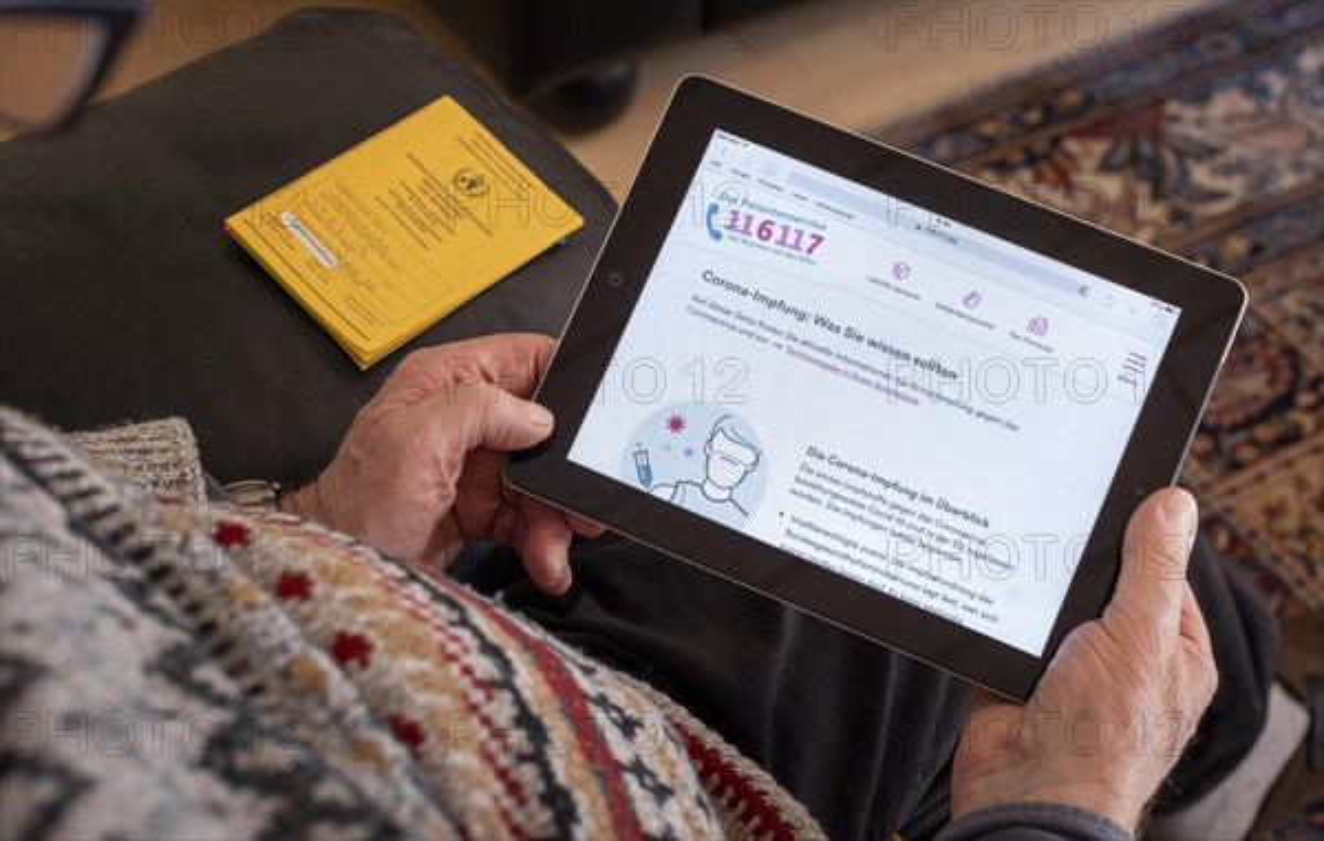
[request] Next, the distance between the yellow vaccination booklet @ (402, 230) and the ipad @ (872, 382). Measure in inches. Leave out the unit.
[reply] 8.8
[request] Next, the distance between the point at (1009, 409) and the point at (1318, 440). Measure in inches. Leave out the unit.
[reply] 17.8
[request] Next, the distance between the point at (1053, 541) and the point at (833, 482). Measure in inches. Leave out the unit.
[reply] 3.2
